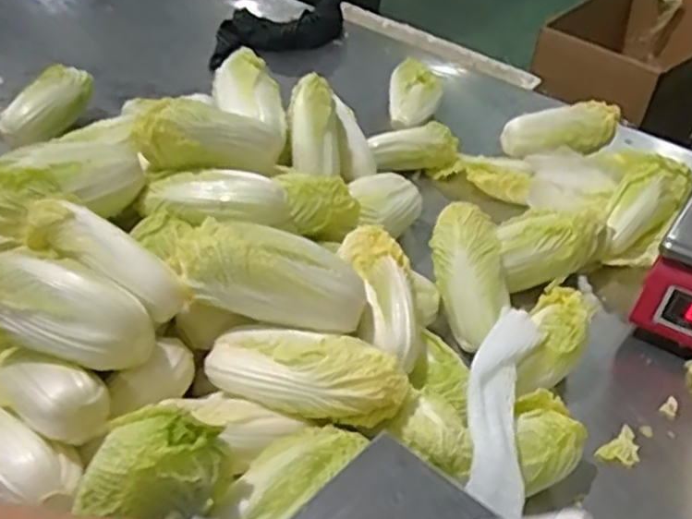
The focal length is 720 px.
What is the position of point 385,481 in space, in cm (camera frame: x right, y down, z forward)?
(2.6, 14.4, 45.3)

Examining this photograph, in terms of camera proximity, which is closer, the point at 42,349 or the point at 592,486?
the point at 42,349

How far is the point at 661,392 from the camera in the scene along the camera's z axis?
2.407ft

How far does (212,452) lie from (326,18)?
1.012 metres

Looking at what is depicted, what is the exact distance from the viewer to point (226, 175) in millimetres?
724

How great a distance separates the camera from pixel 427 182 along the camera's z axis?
1003 millimetres

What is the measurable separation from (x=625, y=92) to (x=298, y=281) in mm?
1523

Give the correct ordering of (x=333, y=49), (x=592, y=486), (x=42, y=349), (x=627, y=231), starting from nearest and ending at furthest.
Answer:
1. (x=42, y=349)
2. (x=592, y=486)
3. (x=627, y=231)
4. (x=333, y=49)

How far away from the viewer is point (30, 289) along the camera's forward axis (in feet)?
1.839

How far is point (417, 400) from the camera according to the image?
1.928ft

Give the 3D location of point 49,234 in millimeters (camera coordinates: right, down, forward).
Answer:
(-252, -21, 609)

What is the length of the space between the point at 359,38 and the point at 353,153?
483mm

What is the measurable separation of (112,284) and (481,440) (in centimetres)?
32.5

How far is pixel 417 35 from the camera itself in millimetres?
1736

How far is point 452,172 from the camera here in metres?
0.997

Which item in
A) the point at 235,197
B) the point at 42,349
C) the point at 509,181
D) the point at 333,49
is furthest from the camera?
the point at 333,49

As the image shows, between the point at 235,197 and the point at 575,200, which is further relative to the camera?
the point at 575,200

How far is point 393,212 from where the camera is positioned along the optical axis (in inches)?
33.20

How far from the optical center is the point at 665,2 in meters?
2.166

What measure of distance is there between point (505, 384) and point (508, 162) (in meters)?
0.440

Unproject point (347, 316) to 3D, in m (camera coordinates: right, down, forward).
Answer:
(0.001, 0.051, 0.637)

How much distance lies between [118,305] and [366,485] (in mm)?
246
